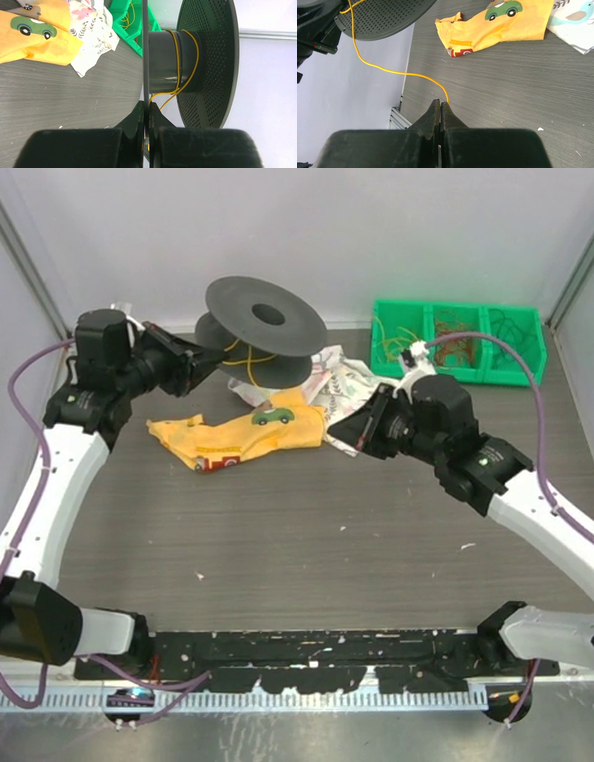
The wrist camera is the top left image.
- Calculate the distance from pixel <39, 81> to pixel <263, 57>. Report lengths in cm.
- About 93.5 centimetres
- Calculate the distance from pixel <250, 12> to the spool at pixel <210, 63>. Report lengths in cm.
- About 66.8 centimetres
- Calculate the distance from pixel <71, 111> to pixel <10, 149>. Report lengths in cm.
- About 16.2 centimetres
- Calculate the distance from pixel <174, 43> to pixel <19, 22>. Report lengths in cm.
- About 30.4 centimetres
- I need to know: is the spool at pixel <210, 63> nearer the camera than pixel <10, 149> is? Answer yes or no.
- Yes
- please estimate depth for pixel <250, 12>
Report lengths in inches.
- About 24.3 inches
